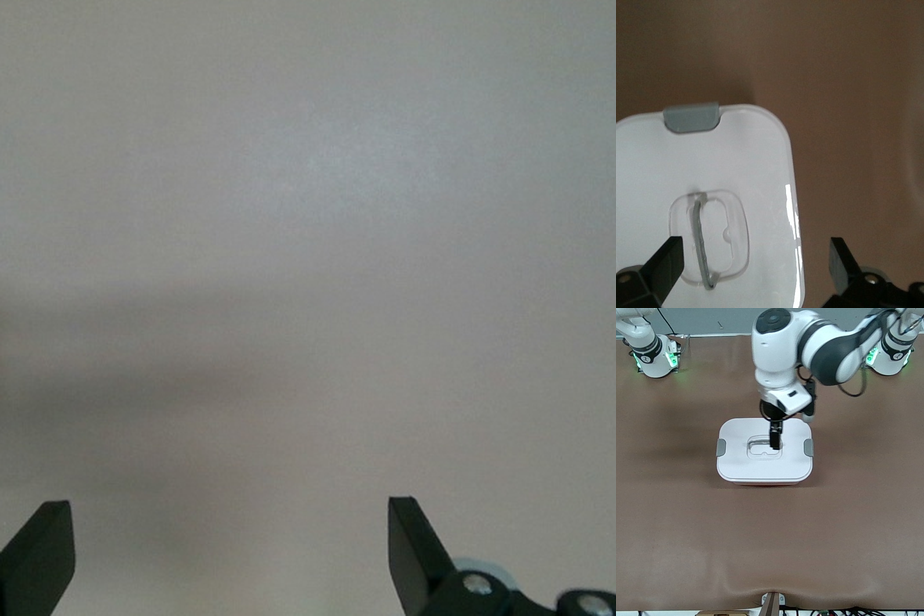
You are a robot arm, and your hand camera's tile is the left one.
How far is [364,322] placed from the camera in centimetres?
60.1

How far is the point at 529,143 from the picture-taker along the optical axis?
0.58m

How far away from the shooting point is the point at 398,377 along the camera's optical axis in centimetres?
61.4

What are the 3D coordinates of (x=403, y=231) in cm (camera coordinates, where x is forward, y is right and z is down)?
(58.8, 10.2, -8.2)

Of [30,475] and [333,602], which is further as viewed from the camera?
[333,602]

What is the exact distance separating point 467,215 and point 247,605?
53.0 centimetres

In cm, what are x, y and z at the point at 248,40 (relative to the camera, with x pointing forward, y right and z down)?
(54.5, -6.1, -27.3)

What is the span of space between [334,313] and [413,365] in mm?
108

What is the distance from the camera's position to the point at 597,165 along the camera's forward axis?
0.59 meters

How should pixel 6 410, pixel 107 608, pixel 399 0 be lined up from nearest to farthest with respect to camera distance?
pixel 399 0 < pixel 6 410 < pixel 107 608

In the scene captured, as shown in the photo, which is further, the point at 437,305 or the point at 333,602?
the point at 333,602

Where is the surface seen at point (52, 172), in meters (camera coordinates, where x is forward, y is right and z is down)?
(0.551, -0.272, -0.145)

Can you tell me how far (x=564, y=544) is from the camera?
662 millimetres

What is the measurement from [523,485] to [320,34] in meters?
0.55

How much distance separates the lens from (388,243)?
589 millimetres

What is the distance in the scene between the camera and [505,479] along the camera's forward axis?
64.3cm

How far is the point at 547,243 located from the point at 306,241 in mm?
262

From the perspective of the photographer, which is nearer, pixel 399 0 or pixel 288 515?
pixel 399 0

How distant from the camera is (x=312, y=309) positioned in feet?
1.95

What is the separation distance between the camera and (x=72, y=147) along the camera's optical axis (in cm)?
54.9

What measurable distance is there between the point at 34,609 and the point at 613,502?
27.61 inches

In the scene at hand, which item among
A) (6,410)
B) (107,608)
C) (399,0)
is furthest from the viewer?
(107,608)

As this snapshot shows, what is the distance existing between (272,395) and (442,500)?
238 mm
